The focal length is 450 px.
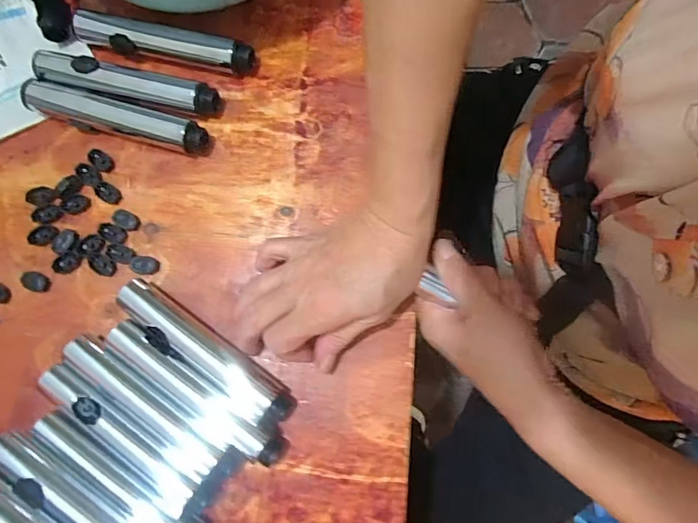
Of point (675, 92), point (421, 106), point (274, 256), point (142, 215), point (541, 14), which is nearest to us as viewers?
point (675, 92)

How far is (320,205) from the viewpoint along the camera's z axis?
35.9 cm

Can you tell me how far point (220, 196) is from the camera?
365 mm

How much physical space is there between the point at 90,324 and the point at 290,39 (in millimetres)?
286

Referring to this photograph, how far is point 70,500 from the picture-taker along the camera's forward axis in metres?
0.293

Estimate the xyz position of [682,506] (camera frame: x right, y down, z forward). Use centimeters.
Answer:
(18.8, 13.8, 25.3)

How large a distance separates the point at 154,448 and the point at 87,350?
0.283 ft

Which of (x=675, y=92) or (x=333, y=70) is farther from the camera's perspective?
(x=333, y=70)

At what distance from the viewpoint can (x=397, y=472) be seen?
323 millimetres

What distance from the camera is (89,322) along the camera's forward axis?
0.353 metres

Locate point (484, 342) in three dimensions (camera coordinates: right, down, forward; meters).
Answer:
(0.087, 0.052, 0.289)

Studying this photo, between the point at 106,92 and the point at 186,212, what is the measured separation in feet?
0.391

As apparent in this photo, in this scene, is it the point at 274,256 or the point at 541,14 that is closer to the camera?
the point at 274,256

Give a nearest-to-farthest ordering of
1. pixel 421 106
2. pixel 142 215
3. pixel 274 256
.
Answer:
1. pixel 421 106
2. pixel 274 256
3. pixel 142 215

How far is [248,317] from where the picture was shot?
0.995 feet

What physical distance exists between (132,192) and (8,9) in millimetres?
202

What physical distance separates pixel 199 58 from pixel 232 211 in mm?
131

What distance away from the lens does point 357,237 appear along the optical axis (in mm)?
293

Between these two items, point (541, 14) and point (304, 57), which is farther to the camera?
point (541, 14)

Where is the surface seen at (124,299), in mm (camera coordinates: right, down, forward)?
(-166, 28, 333)

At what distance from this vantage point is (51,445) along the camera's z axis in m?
0.314

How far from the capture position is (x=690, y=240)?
193 mm
